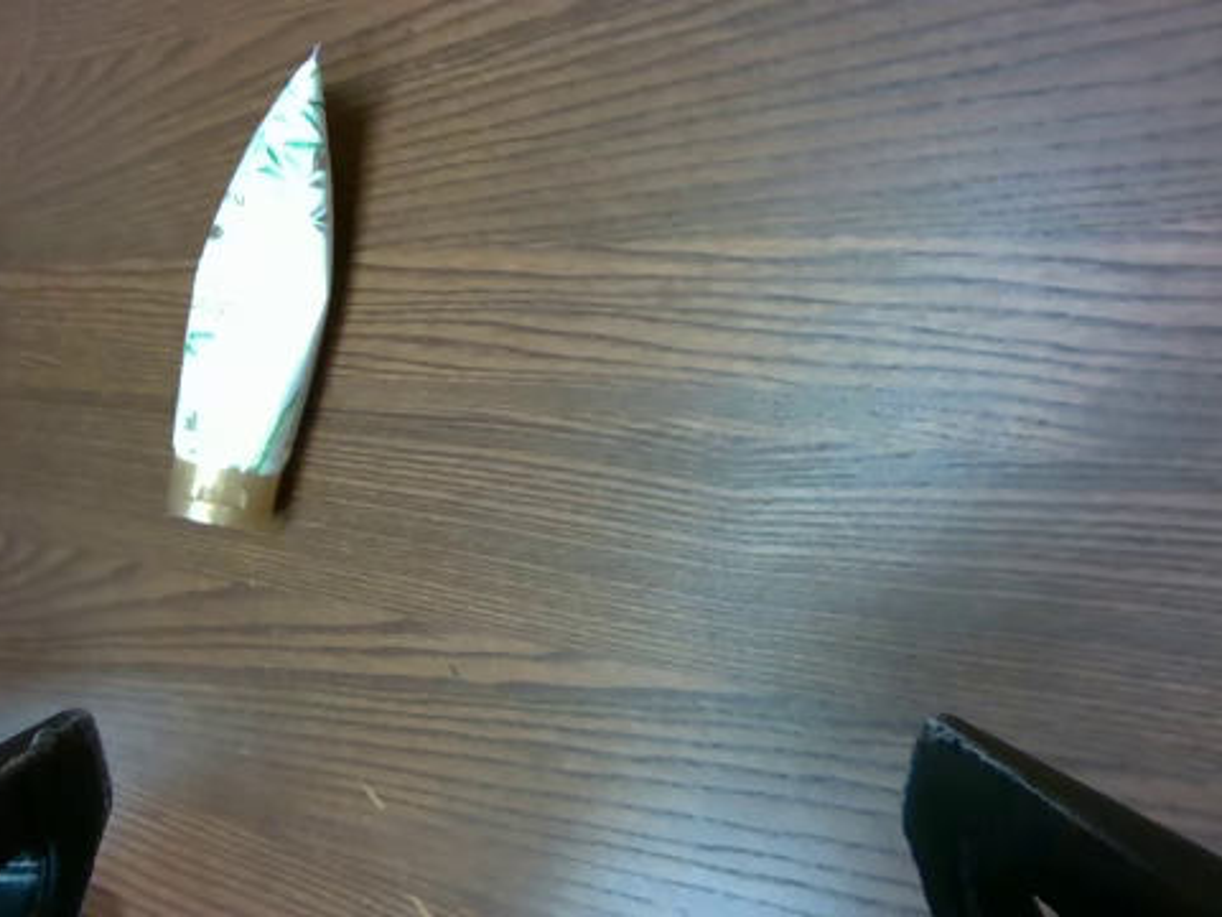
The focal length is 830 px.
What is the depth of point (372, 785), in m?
0.373
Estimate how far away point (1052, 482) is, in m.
0.260
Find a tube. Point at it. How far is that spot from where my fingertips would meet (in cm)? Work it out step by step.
Where the fingertips would meet: at (500, 757), depth ≈ 9.5 cm
Tube: at (263, 278), depth ≈ 36.1 cm
Forward = object depth - fingertip depth = 36.1 - 9.5 = 26.6 cm
Right of the fingertips ≈ -10.4 cm
Down from the fingertips ≈ -11.1 cm
Straight-line distance = √(forward² + right² + down²) = √(26.6² + (-10.4)² + (-11.1)²) = 30.6 cm
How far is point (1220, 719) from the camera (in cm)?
24.0
